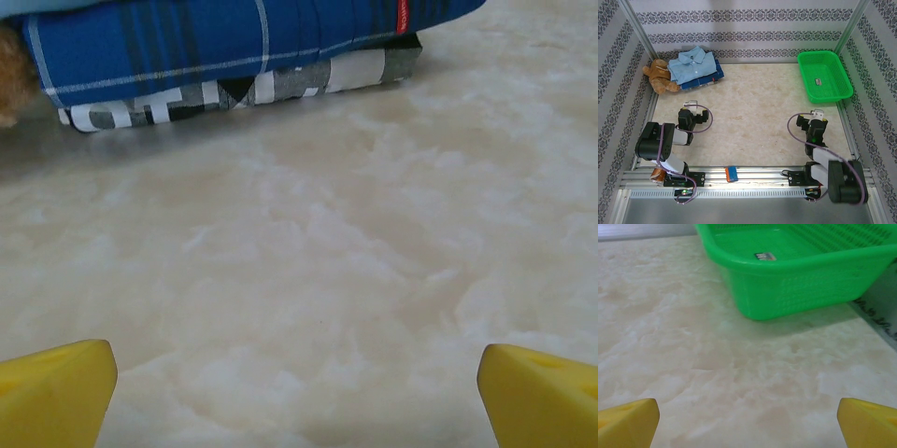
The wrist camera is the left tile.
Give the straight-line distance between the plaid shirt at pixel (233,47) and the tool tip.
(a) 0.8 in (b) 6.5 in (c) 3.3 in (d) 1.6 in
b
